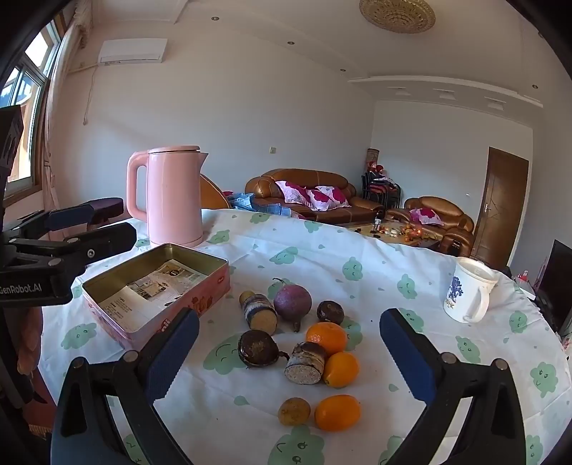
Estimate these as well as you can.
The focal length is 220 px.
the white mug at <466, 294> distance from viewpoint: 27.6 centimeters
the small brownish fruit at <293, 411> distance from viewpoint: 14.5 centimeters
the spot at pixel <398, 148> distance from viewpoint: 380.3 centimeters
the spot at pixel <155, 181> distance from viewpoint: 39.8 centimeters
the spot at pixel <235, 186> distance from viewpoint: 275.8 centimeters
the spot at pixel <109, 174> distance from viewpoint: 168.4 centimeters
